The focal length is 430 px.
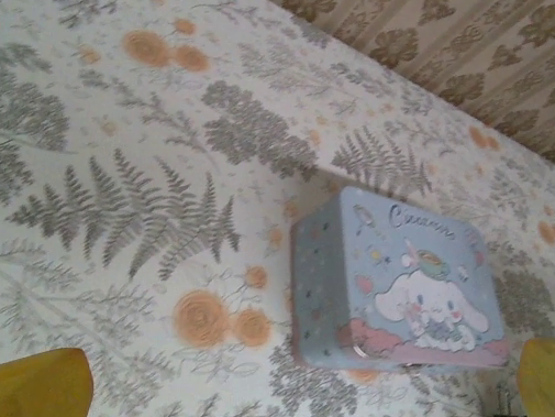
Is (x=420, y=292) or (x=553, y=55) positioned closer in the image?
(x=420, y=292)

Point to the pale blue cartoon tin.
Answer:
(396, 280)

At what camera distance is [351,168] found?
18.06 inches

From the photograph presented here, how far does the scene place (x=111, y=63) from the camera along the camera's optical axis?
35.6 centimetres

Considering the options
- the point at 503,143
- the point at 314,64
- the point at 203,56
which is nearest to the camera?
the point at 203,56

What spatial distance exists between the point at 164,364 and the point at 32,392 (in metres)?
0.217

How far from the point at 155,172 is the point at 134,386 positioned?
6.10 inches

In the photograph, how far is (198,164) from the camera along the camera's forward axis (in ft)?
1.180

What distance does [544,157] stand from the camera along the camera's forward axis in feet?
2.573

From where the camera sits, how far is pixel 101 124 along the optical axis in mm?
329

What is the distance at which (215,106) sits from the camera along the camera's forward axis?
0.396 m

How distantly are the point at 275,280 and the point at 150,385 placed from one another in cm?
12.4

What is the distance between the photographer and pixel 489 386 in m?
0.434

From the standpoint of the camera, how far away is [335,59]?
0.529 m

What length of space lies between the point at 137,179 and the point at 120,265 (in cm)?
6.8

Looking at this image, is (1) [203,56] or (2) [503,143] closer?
(1) [203,56]

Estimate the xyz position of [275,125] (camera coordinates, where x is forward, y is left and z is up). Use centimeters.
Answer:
(42.6, 0.2, 8.2)

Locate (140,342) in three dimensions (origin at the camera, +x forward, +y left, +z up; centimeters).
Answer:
(27.9, 8.9, -8.7)
